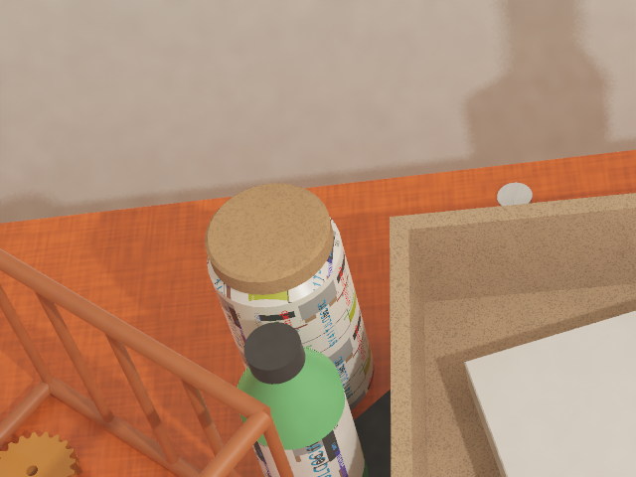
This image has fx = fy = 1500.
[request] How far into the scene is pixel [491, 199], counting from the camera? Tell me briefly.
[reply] The estimated depth of pixel [491, 199] from the camera is 98.4cm.
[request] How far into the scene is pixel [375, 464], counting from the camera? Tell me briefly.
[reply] The estimated depth of pixel [375, 464] from the camera is 87.3cm.
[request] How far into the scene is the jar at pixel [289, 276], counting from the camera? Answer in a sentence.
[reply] The estimated depth of the jar at pixel [289, 276] from the camera is 79.0cm.
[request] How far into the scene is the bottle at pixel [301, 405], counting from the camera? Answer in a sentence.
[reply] The estimated depth of the bottle at pixel [301, 405] from the camera is 77.9cm.
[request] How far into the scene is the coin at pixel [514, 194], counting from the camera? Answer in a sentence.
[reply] The estimated depth of the coin at pixel [514, 194] from the camera is 98.1cm.
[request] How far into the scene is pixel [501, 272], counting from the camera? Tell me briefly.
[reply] The estimated depth of pixel [501, 272] from the camera is 91.3cm.
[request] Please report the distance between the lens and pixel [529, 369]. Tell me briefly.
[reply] Judging by eye, pixel [529, 369] is 85.7cm from the camera.
